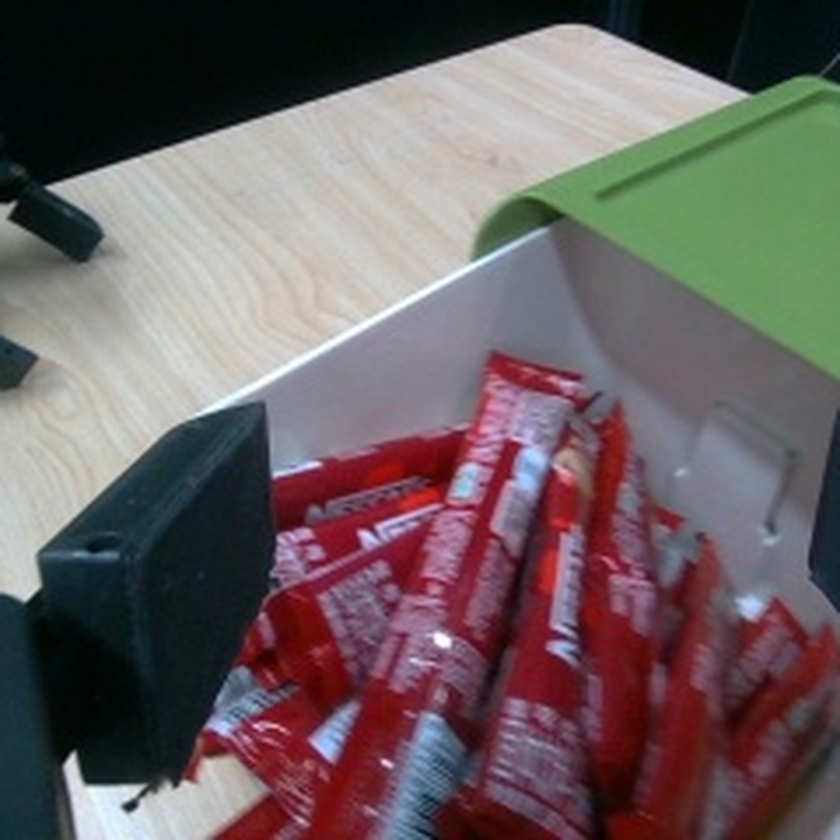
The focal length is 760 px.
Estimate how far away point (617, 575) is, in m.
0.165
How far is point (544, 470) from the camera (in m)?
0.188
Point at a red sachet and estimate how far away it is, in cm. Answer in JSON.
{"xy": [393, 778], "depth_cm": 12.6}
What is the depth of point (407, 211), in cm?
43.1
